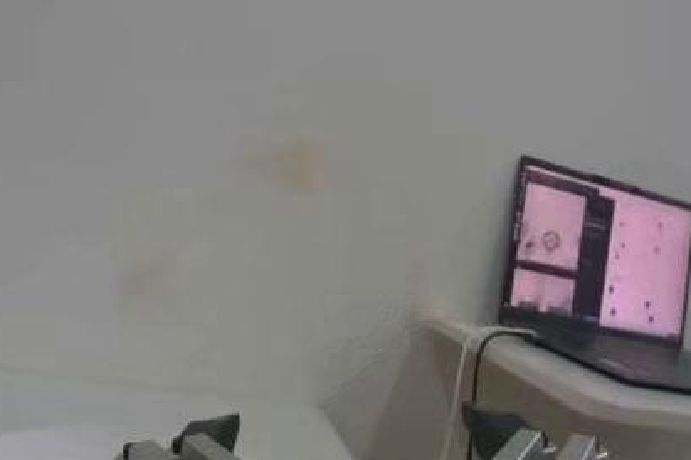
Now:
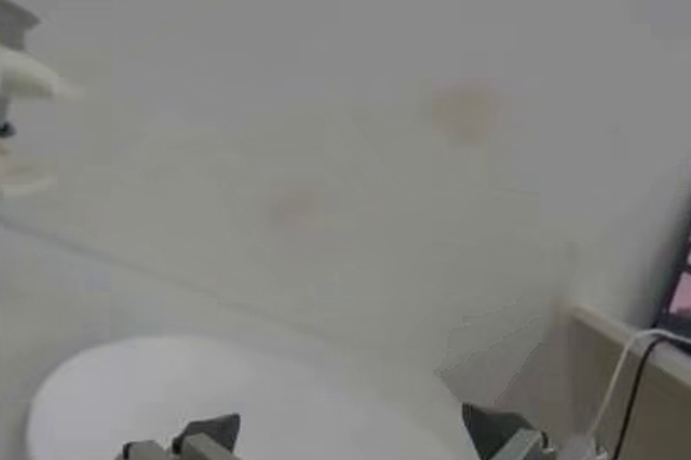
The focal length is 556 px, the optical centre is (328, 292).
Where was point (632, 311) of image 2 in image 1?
[481, 310]
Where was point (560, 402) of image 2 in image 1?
[438, 406]
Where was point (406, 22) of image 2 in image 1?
[216, 94]
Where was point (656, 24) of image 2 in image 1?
[442, 60]
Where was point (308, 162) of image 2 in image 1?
[150, 234]
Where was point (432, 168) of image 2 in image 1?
[270, 219]
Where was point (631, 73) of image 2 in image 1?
[430, 104]
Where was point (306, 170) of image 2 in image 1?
[150, 242]
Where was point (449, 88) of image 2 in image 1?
[269, 145]
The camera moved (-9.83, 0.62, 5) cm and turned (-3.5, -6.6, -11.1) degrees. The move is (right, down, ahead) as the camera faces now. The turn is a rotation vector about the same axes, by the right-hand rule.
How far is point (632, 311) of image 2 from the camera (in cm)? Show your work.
In image 1: (481, 310)
Lens distortion: small
Corrected for the turn = (481, 310) rotated by (3.5, 6.6, 11.1) degrees = (548, 313)
Parallax in x = 548 - 632 = -84 px
Pixels from centre = 548 - 328 = 220 px
Depth = (focal length * move right - pixels from centre * move ahead) / parallax = (556 * (-9.83) - 220 * 5) / (-84) = (-5465.48 - 1100) / (-84) = -6565.48 / (-84) = 78.2 cm
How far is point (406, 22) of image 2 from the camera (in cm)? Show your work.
In image 1: (216, 94)
Lens distortion: small
Corrected for the turn = (216, 94) rotated by (3.5, 6.6, 11.1) degrees = (323, 46)
Parallax in x = 323 - 406 = -83 px
Pixels from centre = 323 - 328 = -5 px
Depth = (focal length * move right - pixels from centre * move ahead) / parallax = (556 * (-9.83) - (-5) * 5) / (-83) = (-5465.48 - (-25)) / (-83) = -5440.48 / (-83) = 65.5 cm
